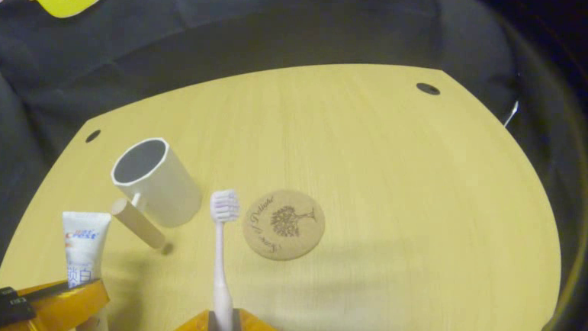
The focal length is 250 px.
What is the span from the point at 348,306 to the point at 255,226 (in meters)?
0.146

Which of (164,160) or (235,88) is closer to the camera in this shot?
(164,160)

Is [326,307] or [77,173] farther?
[77,173]

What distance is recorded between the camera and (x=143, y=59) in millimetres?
563

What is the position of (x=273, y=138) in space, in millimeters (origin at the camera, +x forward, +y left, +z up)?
(404, 32, 50)

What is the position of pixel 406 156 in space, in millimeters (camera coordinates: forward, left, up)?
(347, -174, 23)

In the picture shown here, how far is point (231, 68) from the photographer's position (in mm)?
616

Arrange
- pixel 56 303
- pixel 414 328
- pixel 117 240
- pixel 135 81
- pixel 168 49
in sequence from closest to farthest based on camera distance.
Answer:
pixel 56 303 < pixel 414 328 < pixel 117 240 < pixel 168 49 < pixel 135 81

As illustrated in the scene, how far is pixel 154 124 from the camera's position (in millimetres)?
495

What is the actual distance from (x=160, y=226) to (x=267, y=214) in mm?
146

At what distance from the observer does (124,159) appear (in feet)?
0.819

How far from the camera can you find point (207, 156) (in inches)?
15.12

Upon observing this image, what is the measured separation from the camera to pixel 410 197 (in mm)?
295

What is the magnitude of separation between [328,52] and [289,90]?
17.5 centimetres

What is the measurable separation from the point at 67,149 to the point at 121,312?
636 mm

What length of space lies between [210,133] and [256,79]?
0.800 feet

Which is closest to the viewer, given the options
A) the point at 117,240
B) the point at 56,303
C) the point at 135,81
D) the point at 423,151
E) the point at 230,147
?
the point at 56,303

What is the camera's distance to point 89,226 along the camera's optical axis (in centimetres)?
14.6

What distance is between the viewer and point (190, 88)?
23.65 inches

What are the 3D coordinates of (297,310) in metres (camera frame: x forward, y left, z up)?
(0.200, -0.013, -0.154)

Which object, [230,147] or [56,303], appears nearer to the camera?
[56,303]

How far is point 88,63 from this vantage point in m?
0.527

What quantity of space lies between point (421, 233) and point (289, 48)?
53.7cm
